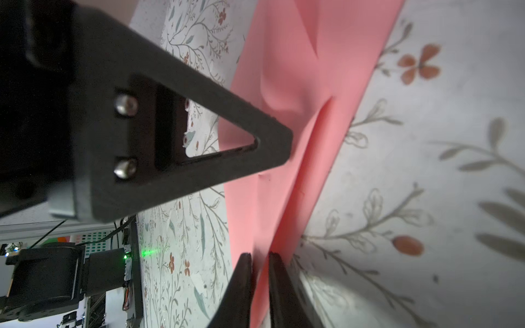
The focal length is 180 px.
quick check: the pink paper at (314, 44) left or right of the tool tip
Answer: Right
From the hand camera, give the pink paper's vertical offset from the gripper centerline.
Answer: Up: 3.7in
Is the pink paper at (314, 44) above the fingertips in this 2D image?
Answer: Yes
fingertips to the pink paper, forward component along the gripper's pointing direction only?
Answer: 1.5in
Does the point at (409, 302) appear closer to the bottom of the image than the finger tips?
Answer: Yes
